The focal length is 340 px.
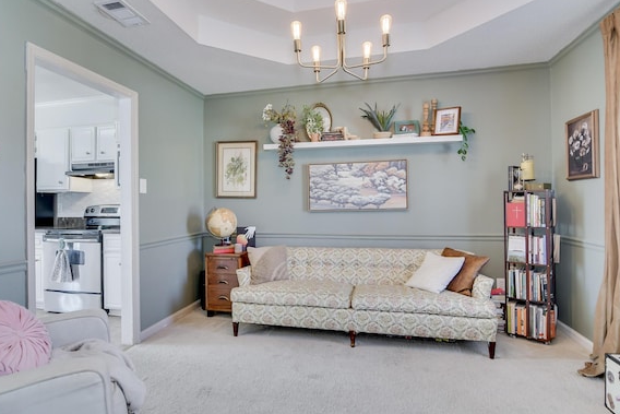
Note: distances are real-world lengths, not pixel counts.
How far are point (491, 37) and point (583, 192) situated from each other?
1512 millimetres

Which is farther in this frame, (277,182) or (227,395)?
(277,182)

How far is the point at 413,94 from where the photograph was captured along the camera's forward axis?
149 inches

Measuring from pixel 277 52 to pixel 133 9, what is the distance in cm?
133

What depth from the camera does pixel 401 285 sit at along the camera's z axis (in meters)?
3.33

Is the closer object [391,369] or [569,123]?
[391,369]

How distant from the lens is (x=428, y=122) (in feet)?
12.1

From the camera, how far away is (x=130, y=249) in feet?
9.88

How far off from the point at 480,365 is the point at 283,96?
3311mm

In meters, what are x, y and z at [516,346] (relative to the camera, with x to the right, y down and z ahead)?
(1.74, 1.18, 2.98)

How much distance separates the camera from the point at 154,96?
3.34 metres

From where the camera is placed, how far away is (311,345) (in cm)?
299

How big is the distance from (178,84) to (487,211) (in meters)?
3.60

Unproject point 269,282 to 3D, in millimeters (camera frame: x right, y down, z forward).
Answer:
(-410, 746, 3410)

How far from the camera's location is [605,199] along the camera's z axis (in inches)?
97.4

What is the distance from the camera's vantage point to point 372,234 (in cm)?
390

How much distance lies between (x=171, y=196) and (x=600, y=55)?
3961mm

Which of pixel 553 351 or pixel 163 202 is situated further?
pixel 163 202

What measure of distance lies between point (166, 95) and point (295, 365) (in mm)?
2895

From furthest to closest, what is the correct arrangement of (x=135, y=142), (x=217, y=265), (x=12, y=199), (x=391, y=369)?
1. (x=217, y=265)
2. (x=135, y=142)
3. (x=391, y=369)
4. (x=12, y=199)

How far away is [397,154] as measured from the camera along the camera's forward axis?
383cm

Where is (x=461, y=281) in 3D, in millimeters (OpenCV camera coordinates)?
(1304, 641, 3030)

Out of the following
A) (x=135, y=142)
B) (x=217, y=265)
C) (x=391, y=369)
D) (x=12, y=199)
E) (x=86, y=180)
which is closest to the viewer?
(x=12, y=199)
